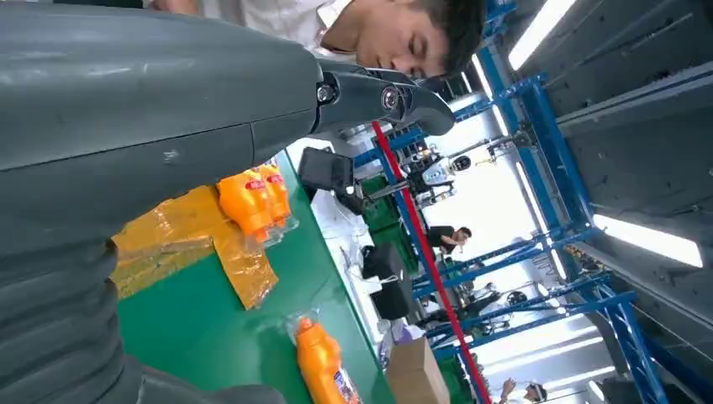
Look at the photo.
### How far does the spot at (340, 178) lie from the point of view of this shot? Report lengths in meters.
Looks like 1.008m.

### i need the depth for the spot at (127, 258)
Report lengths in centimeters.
It's 37.6cm away.

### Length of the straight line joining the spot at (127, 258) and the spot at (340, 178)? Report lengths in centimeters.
It comes to 67.1cm.

